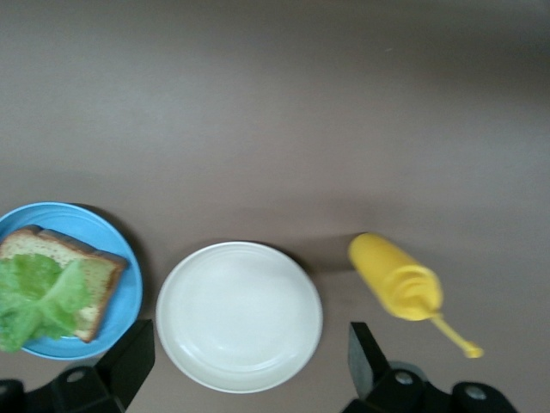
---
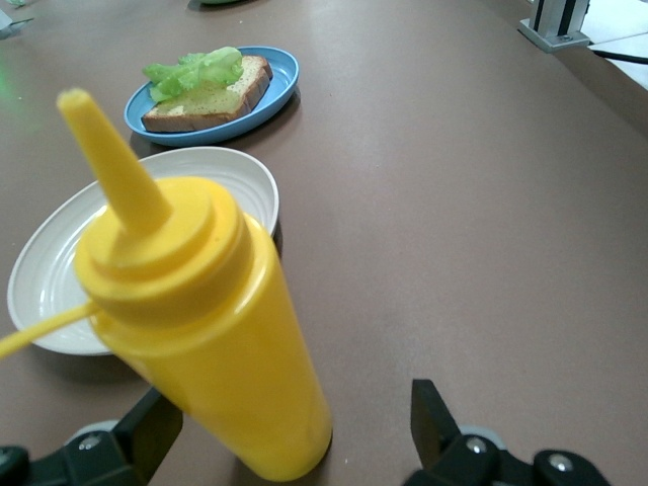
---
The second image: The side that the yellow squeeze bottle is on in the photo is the left.
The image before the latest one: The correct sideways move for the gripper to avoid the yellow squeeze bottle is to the left.
